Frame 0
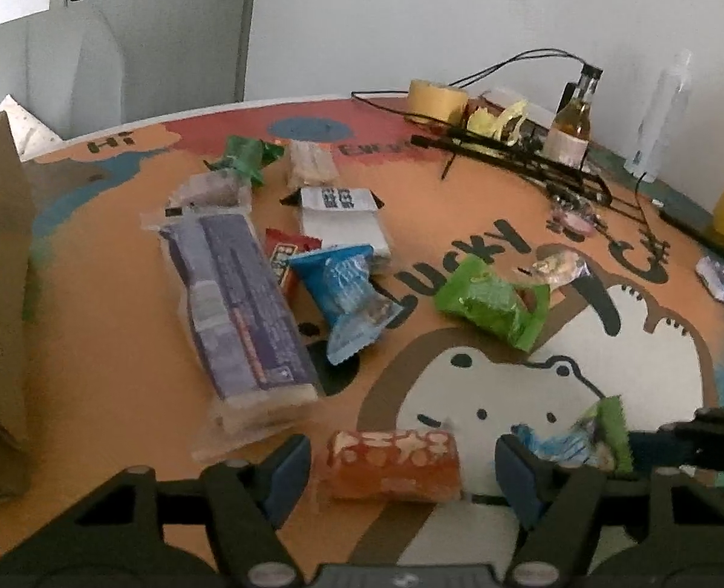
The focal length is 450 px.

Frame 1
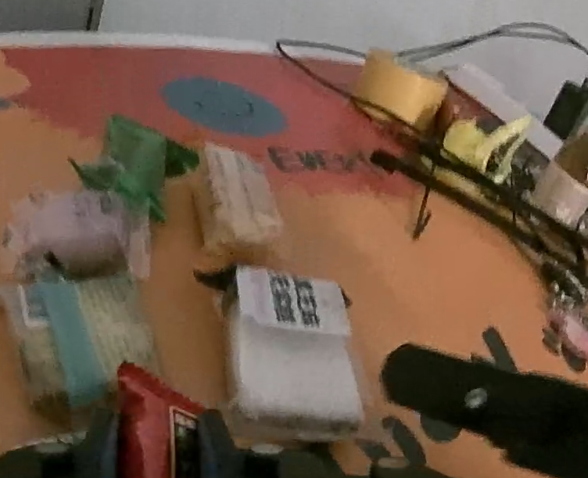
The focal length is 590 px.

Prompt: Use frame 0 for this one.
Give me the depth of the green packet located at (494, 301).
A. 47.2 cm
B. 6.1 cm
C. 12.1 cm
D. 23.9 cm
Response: D. 23.9 cm

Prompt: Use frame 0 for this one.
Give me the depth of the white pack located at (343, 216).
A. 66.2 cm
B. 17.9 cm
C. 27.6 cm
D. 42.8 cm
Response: C. 27.6 cm

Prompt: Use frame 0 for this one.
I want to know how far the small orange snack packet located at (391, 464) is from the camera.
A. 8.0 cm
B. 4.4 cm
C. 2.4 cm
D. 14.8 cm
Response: D. 14.8 cm

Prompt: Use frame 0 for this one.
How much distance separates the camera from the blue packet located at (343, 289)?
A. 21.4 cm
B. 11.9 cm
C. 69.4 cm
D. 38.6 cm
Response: A. 21.4 cm

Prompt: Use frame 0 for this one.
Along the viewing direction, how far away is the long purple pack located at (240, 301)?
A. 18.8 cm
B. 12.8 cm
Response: A. 18.8 cm

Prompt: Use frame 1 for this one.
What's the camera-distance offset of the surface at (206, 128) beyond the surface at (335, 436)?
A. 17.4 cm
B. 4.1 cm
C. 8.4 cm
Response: A. 17.4 cm

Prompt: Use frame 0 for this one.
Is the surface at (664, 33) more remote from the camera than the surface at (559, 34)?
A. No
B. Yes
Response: A. No

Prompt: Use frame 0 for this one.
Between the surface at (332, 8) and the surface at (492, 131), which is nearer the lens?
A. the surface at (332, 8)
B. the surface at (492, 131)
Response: B. the surface at (492, 131)

